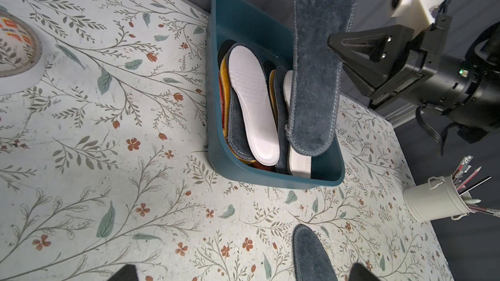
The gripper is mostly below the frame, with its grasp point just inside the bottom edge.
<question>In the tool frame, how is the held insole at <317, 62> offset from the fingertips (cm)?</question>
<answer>right by 9.1 centimetres, up by 6.3 centimetres and forward by 21.4 centimetres</answer>
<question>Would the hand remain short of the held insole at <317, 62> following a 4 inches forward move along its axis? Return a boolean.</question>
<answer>true</answer>
